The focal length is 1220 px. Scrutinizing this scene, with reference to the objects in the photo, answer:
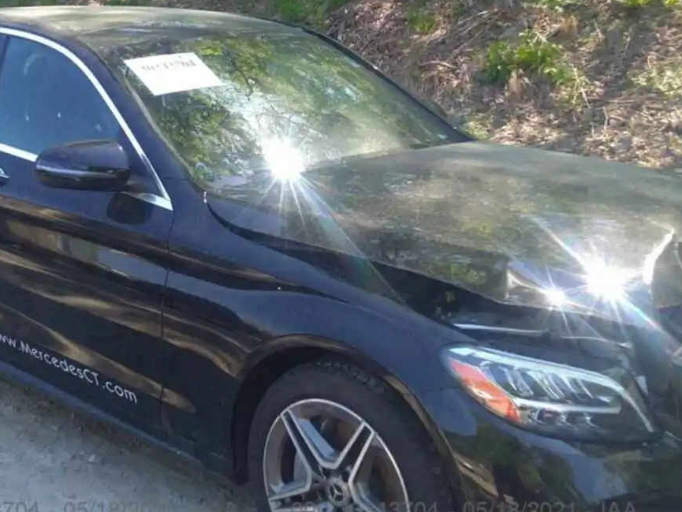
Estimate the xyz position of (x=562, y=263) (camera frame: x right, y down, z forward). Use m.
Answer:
(0.64, 0.02, 3.59)

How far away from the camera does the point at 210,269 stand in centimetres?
382

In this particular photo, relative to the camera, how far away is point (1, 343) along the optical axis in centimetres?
465

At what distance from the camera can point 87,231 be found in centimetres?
418

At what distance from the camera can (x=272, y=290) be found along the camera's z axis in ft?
12.0

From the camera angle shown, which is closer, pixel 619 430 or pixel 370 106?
pixel 619 430

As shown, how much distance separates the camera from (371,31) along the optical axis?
36.9 ft

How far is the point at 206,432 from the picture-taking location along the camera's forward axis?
154 inches

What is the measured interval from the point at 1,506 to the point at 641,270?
231 centimetres

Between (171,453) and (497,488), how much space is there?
1.30 m

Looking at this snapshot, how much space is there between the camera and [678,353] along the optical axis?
344 cm

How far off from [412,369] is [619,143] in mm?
5996

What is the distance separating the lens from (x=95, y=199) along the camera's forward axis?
419 cm

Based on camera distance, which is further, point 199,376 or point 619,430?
point 199,376

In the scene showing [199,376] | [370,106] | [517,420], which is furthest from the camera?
[370,106]

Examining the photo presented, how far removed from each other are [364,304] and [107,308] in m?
1.10

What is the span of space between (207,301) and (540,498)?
4.01ft

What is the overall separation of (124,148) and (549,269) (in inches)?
59.7

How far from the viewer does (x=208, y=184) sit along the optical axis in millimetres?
4020

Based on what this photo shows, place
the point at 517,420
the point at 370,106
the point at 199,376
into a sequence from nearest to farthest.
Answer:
the point at 517,420 < the point at 199,376 < the point at 370,106

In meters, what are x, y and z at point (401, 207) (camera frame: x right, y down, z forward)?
(0.19, -0.16, 3.92)

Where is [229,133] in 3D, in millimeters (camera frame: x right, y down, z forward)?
(-399, -438, 4326)

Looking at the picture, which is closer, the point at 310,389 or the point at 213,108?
the point at 310,389
